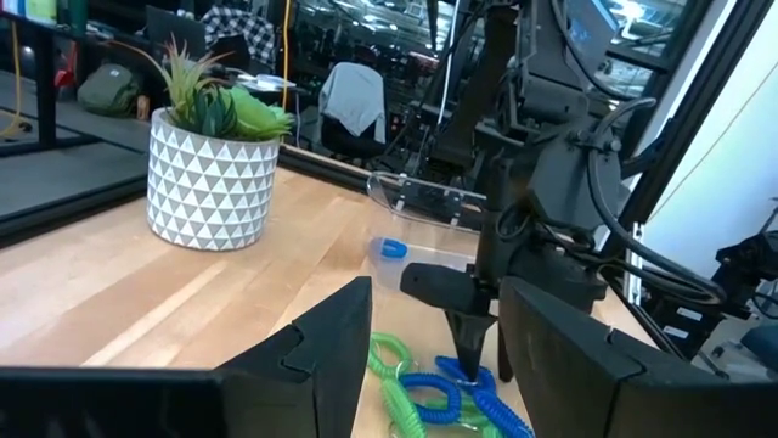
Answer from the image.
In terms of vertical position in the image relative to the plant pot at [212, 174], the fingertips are further down.
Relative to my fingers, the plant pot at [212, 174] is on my left.
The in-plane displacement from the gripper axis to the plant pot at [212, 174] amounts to 7.6 in left and 1.3 in down.
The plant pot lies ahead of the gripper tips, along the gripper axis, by 11.5 in.
